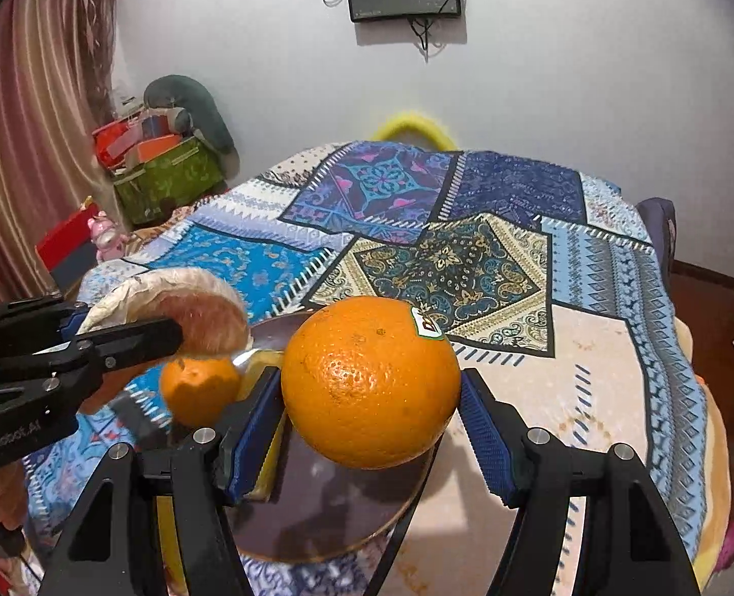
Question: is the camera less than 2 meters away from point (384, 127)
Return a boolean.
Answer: true

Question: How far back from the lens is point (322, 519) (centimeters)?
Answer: 15.4 centimeters or so.

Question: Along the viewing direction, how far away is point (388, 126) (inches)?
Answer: I'd estimate 43.7 inches.

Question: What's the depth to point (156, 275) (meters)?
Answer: 0.115 meters from the camera.

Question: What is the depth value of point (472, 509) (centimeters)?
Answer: I'd say 15.3 centimeters.

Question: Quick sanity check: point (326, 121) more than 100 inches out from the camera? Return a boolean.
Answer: false

